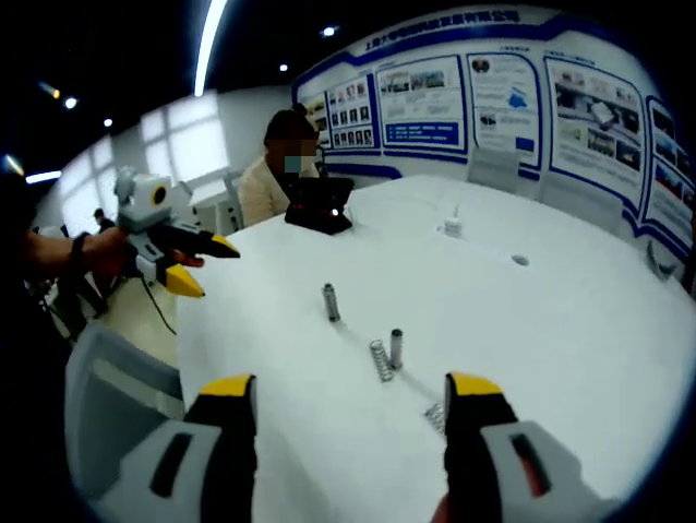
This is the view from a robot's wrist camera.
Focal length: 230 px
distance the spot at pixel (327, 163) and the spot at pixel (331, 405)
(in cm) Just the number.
408.3
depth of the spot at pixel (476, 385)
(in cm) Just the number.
7.2
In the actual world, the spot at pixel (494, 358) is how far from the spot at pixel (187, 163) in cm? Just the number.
455.7
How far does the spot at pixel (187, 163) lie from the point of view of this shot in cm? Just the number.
305.6
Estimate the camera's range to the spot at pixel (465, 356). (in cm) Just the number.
22.7
